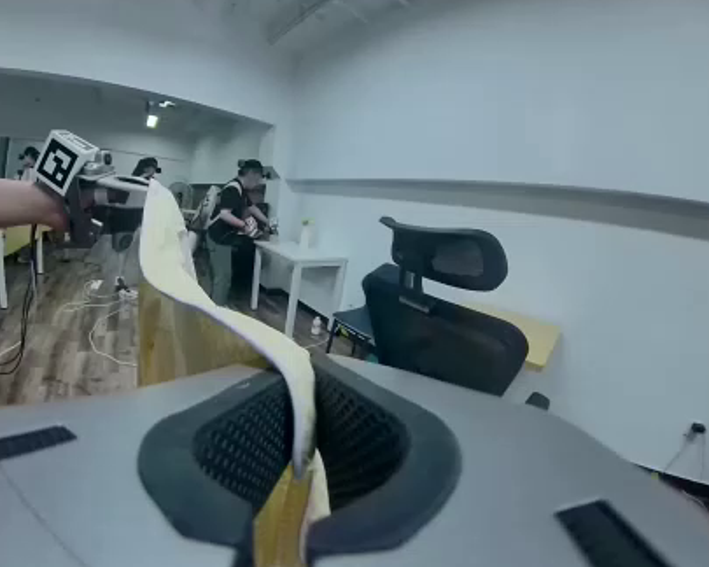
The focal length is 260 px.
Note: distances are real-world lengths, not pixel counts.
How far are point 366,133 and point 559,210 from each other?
63.51 inches

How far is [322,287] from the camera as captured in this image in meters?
2.926

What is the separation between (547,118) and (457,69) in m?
0.731

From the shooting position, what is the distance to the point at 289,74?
2.654m

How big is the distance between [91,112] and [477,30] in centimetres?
685.2

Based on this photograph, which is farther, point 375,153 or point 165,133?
point 165,133

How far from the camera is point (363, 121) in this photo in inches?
82.89

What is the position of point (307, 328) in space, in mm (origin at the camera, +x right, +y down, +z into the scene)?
(-484, 475, 2775)

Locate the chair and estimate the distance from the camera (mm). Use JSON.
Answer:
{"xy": [443, 308], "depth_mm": 666}

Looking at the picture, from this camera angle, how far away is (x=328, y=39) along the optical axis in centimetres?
222.3

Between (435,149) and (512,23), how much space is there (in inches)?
40.77

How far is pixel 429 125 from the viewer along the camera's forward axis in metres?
1.696

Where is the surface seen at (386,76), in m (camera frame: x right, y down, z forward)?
(0.331, -1.750, 1.849)

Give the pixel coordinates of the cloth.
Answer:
(282, 522)

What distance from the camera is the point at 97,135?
3394 millimetres

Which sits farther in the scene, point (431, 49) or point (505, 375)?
point (431, 49)

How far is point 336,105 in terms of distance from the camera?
7.523 feet

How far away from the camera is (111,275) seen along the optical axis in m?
2.748

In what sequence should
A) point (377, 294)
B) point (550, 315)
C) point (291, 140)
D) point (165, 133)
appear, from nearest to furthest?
point (377, 294) → point (550, 315) → point (291, 140) → point (165, 133)
